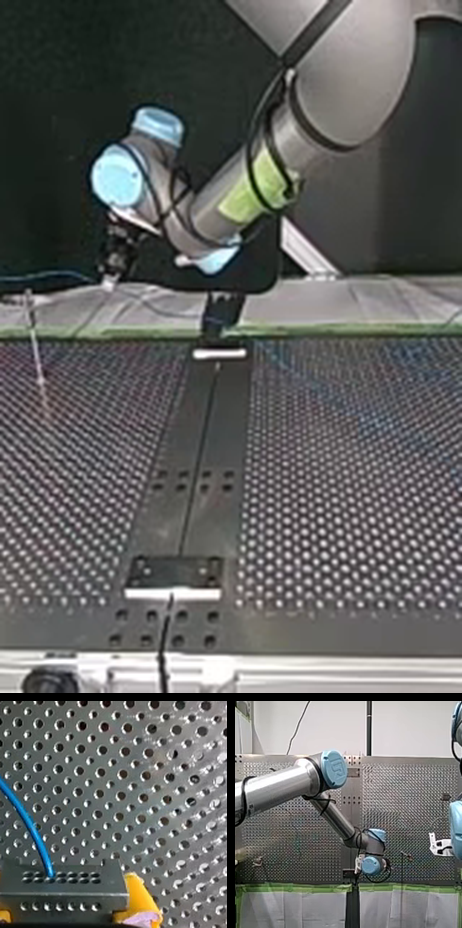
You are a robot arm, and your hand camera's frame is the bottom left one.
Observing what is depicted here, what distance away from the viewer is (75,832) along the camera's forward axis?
354 millimetres

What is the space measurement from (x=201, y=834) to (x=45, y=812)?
142 mm

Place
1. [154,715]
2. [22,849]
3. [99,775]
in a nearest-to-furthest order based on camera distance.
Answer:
[154,715]
[99,775]
[22,849]

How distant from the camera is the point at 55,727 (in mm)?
328

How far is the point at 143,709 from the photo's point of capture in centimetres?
31.6

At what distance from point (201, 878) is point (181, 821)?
0.180ft

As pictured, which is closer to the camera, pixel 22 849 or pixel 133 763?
pixel 133 763

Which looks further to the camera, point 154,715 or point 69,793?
point 69,793

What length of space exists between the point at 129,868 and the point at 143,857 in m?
0.02

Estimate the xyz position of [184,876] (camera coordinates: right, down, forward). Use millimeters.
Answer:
(63, 56, 347)

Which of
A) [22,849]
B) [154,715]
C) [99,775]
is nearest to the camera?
[154,715]

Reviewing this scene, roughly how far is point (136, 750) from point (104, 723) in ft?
0.12

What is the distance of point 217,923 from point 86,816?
0.15 metres

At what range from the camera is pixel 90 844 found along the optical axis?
0.35 m

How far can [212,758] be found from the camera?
1.047 ft

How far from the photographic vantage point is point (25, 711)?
0.33 m

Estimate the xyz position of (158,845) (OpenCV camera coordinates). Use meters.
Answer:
(0.040, 0.028, 0.344)

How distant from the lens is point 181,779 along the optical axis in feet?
1.07

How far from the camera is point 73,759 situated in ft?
1.09

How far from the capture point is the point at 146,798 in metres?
0.34

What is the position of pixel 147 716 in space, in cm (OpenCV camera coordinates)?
(2.7, -8.0, 31.7)

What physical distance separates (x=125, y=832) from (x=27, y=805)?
0.10m

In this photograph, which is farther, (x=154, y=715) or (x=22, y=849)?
(x=22, y=849)
